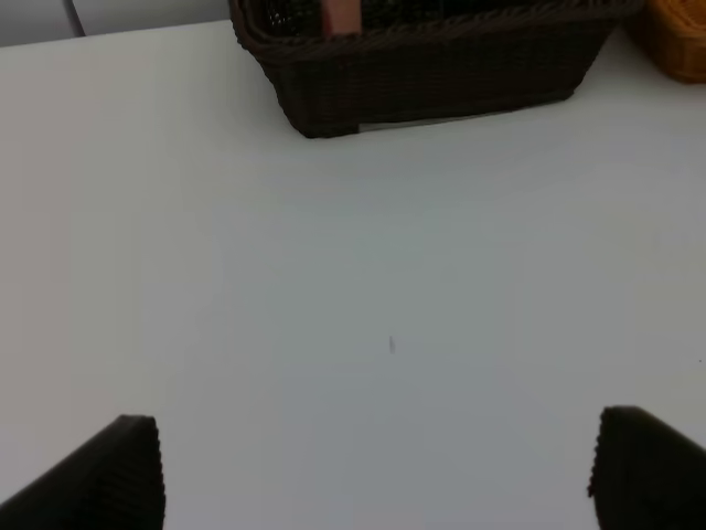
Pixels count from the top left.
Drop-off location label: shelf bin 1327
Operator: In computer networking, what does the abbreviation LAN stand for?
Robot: Local area network
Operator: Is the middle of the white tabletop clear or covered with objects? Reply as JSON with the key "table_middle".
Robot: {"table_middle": "clear"}
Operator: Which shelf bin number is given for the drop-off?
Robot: The drop-off is shelf bin 1327.
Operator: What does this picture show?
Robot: A mostly bare white tabletop with a dark brown woven basket at the far side, part of a lighter brown woven item beside it, and two dark gripper fingers at the lower corners.
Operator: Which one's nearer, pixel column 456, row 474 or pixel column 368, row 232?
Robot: pixel column 456, row 474
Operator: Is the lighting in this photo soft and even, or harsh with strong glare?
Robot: The lighting is soft and fairly even, without strong glare.
